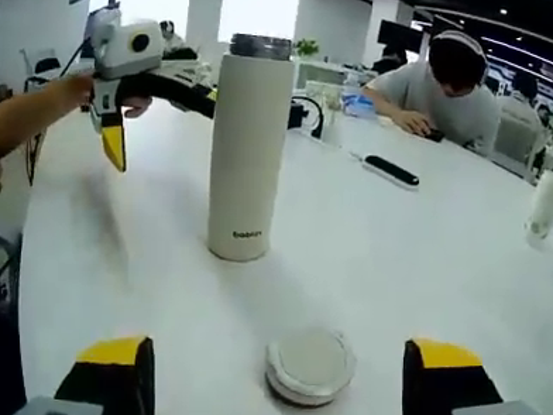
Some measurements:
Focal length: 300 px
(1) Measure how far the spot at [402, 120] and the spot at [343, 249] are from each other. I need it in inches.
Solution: 30.9 in
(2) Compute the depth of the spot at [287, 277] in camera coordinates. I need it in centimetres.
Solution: 28.6 cm
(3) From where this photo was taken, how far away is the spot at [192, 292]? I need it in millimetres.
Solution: 252 mm
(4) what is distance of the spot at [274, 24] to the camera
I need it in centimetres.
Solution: 453.3 cm
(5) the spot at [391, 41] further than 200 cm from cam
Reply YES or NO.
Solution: YES
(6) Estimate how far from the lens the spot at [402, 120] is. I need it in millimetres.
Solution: 940 mm
